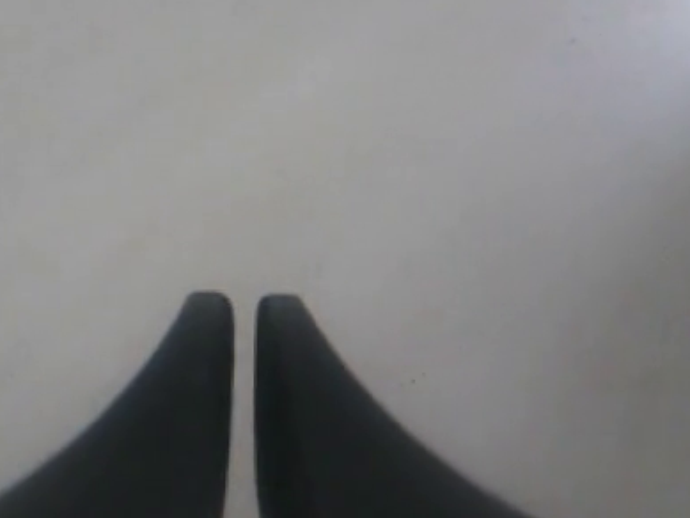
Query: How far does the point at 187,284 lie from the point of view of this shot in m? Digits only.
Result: 0.312
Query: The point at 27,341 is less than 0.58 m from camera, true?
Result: yes
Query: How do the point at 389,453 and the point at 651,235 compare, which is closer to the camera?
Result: point at 389,453
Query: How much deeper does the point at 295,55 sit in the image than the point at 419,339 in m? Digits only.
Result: 0.080
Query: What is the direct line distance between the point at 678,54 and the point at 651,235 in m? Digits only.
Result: 0.117
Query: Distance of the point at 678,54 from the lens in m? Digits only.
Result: 0.421
